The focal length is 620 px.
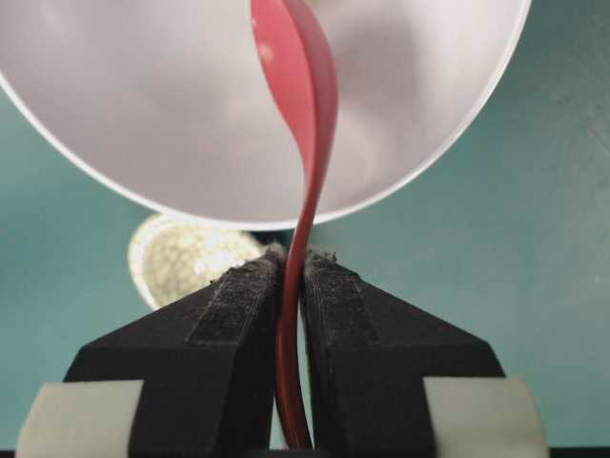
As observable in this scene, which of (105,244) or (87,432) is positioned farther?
(105,244)

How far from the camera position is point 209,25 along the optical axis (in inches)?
8.61

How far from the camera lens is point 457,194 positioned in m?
0.26

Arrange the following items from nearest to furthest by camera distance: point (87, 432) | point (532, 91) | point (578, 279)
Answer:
point (87, 432) → point (532, 91) → point (578, 279)

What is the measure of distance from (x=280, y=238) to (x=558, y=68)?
0.428ft

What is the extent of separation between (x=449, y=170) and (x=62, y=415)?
0.21 metres

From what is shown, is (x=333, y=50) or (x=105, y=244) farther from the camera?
(x=105, y=244)

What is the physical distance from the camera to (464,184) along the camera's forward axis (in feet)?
0.84

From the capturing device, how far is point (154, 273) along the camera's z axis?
272 mm

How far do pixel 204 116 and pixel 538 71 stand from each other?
0.12 metres

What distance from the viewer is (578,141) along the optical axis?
24.0 centimetres

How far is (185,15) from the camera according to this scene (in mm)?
217

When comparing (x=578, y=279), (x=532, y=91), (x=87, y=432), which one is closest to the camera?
(x=87, y=432)

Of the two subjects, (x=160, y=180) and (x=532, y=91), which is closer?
(x=160, y=180)

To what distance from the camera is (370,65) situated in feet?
0.69

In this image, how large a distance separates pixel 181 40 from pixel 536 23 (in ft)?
0.41

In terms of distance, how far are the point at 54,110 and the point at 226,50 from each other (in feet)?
0.21

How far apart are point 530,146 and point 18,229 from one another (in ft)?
0.76

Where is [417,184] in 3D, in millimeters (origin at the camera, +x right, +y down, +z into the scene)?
(48, -22, 258)

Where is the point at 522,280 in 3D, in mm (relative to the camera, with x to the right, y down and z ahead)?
(98, 19, 275)

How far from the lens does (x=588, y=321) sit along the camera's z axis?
0.922ft

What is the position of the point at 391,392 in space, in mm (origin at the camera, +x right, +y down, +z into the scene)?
(11, 19, 78)

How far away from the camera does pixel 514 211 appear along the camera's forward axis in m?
0.26
